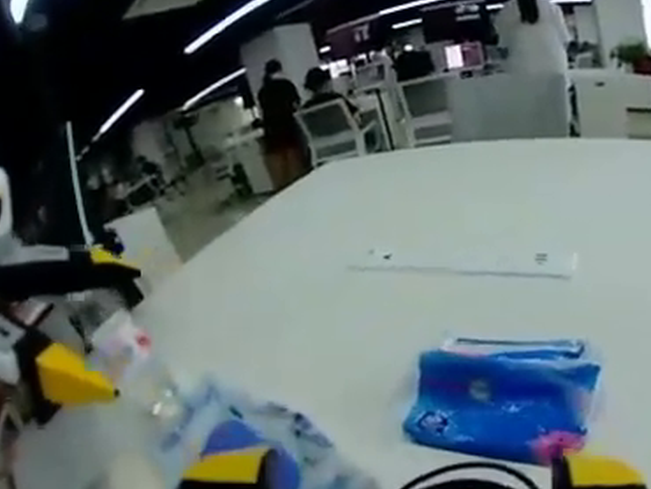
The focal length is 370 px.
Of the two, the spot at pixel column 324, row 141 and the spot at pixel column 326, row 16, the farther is the spot at pixel column 326, row 16.
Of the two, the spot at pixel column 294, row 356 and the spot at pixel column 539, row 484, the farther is the spot at pixel column 294, row 356.
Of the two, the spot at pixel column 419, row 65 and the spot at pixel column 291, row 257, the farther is the spot at pixel column 419, row 65.
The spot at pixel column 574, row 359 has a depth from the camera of 20.1 centimeters.
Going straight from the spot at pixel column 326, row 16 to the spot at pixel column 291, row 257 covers 608.0 centimeters.
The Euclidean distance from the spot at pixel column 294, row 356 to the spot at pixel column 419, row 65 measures 310.7 centimeters.
